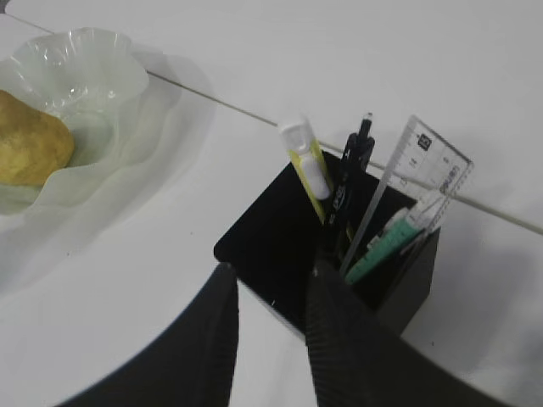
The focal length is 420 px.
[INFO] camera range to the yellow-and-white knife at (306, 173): 8 inches
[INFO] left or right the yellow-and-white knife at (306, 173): Right
